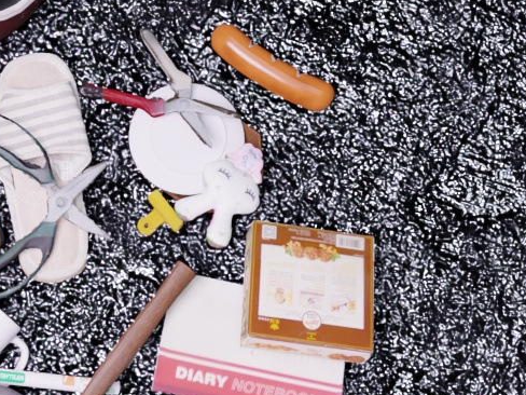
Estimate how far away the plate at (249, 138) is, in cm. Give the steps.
Edges: (173, 199), (256, 129)
Real size ≈ 12.9 cm
Size in pixels = sqrt((256 - 173)^2 + (199 - 129)^2) = 109 px
Focal length ≈ 990 px
Depth = focal length * real size / size in pixels = 990 * 12.9 / 109 = 117.2 cm
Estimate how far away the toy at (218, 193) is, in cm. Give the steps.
Edges: (252, 144), (186, 221)
Real size ≈ 11.5 cm
Size in pixels = sqrt((252 - 186)^2 + (221 - 144)^2) = 101 px
Depth = focal length * real size / size in pixels = 990 * 11.5 / 101 = 112.7 cm
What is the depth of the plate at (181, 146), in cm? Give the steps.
Edges: (136, 168), (241, 121)
Real size ≈ 13.4 cm
Size in pixels = sqrt((241 - 136)^2 + (168 - 121)^2) = 115 px
Depth = focal length * real size / size in pixels = 990 * 13.4 / 115 = 115.4 cm
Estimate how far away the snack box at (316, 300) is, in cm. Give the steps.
Edges: (308, 227), (308, 354)
Real size ≈ 14.4 cm
Size in pixels = 354 - 227 = 127 px
Depth = focal length * real size / size in pixels = 990 * 14.4 / 127 = 112.3 cm
